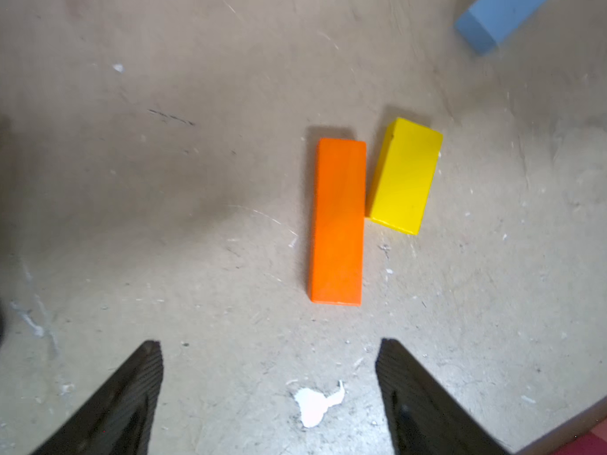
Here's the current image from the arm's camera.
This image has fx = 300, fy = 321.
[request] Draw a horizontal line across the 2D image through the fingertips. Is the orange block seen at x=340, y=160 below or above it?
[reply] above
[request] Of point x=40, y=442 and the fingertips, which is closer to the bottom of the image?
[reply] point x=40, y=442
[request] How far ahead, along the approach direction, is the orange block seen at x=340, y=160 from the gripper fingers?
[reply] approximately 4.0 in
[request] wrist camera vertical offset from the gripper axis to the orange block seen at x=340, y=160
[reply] up 0.9 in
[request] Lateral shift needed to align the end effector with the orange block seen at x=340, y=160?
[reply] right 1.5 in
